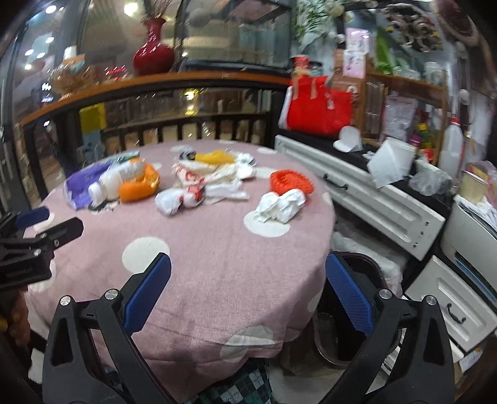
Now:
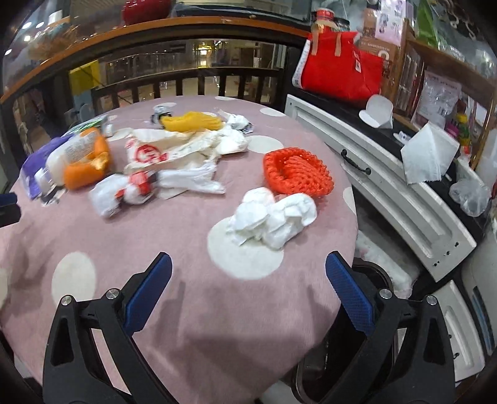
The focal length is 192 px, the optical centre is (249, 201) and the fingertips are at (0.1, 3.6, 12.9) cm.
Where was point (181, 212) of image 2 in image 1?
[223, 209]
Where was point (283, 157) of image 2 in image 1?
[281, 174]
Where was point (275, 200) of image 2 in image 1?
[281, 195]
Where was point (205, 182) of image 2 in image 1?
[236, 192]
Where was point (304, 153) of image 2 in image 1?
[294, 171]
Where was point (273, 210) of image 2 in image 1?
[281, 198]
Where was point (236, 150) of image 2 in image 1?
[248, 176]
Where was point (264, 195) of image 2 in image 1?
[274, 195]
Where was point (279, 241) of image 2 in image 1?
[286, 216]
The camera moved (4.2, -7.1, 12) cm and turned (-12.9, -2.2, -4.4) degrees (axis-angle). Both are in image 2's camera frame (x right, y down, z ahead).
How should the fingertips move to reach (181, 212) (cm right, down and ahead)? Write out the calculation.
In image 1: (223, 209)
Lens distortion: too large to triangulate
Depth by eye ≈ 19.2 cm
Right of the camera ≈ -7.1 cm
Down from the camera ≈ 1.1 cm
Offset = (right, down, depth) - fingertips = (-7.1, 1.1, 19.2) - (0.1, 3.6, 12.9) = (-7.2, -2.5, 6.3) cm
Would closing now pinch that exact spot? no
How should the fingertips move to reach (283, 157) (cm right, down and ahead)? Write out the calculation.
In image 1: (281, 174)
Lens distortion: too large to triangulate
Depth by eye ≈ 20.6 cm
Right of the camera ≈ 3.7 cm
Down from the camera ≈ -5.0 cm
Offset = (right, down, depth) - fingertips = (3.7, -5.0, 20.6) - (0.1, 3.6, 12.9) = (3.6, -8.6, 7.7) cm
Would closing now pinch that exact spot? no
